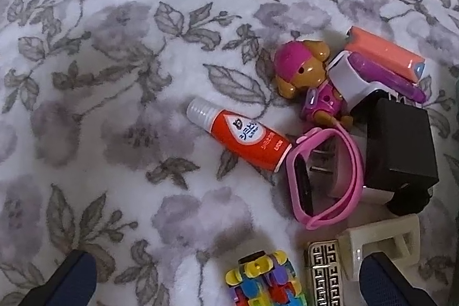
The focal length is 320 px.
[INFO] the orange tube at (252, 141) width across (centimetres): 2.4
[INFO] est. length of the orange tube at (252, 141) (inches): 3.0
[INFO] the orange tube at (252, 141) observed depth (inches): 7.9
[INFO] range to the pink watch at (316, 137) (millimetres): 196
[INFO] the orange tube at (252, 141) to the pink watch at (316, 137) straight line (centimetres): 4.1
